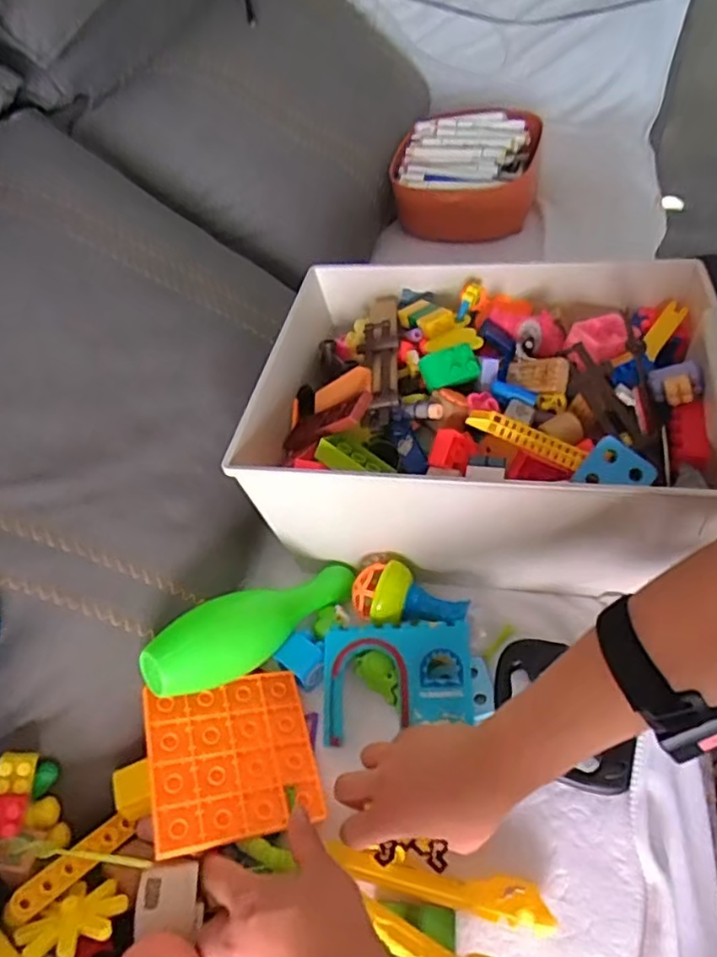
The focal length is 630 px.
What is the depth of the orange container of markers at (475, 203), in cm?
103.7
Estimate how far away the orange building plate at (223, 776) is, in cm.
50.0
